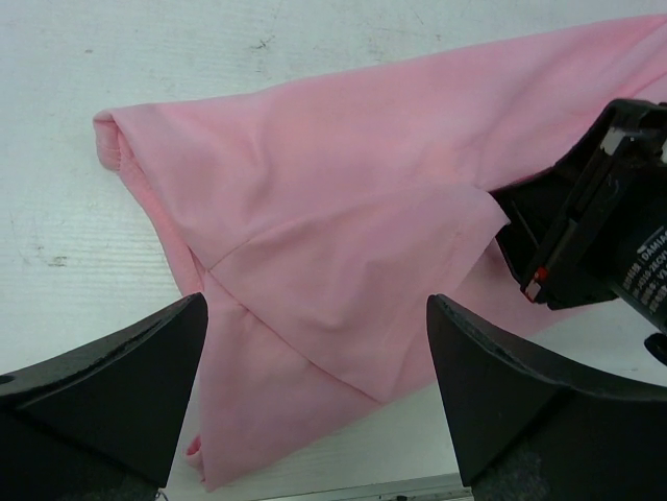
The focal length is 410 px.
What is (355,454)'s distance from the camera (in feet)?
0.82

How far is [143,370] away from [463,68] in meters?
0.31

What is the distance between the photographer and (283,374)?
242 millimetres

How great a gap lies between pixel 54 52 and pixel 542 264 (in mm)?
302

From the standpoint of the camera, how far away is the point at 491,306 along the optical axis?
11.16 inches

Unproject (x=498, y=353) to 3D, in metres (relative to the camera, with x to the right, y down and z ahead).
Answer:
(0.037, 0.022, 0.090)

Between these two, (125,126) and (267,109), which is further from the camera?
(267,109)

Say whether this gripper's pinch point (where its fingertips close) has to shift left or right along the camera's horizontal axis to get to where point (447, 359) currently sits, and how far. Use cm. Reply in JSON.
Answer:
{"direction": "right", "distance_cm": 4.0}

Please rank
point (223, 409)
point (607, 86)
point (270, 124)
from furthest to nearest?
point (607, 86), point (270, 124), point (223, 409)

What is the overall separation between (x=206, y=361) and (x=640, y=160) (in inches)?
8.90

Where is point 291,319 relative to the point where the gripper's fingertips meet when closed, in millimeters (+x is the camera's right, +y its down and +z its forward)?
(-19, 22, 96)

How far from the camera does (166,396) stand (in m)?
0.11

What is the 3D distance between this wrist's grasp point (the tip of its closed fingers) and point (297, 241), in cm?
11.0

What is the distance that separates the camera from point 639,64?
0.35 meters

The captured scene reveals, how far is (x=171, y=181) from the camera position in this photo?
9.36 inches

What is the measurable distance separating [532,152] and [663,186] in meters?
0.16

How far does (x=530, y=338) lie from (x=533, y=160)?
134mm

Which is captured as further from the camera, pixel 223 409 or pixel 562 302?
pixel 223 409

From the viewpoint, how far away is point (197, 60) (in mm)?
265

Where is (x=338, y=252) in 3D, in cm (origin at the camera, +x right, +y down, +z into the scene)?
(0.4, -0.2, 26.1)

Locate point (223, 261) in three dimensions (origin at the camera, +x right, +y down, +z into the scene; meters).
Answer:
(-0.063, 0.004, 0.241)

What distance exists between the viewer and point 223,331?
237 millimetres

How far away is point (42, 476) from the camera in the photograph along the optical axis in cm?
6.7

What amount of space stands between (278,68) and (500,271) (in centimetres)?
20.8

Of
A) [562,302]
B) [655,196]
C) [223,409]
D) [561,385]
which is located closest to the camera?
[561,385]

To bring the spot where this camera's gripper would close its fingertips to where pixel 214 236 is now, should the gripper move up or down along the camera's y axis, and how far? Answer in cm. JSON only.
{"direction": "up", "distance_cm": 2.8}

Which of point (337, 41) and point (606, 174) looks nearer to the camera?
point (606, 174)
